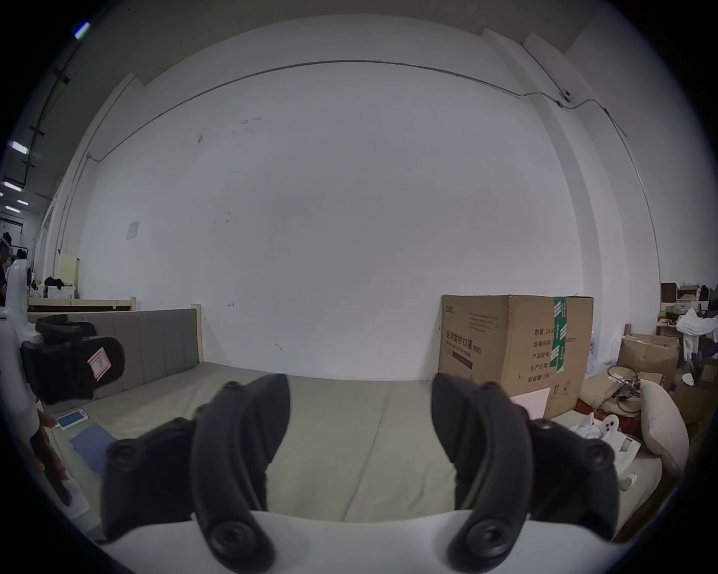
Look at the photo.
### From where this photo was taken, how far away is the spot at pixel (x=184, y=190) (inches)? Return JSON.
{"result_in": 47.5}

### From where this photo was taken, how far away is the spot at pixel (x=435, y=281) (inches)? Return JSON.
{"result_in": 45.4}

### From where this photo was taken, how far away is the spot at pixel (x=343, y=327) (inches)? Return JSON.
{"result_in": 45.1}

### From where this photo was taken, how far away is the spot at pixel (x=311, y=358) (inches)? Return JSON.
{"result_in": 44.8}

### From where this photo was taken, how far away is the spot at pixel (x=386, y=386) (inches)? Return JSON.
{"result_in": 40.8}

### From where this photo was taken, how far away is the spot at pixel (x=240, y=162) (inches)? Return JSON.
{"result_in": 47.7}

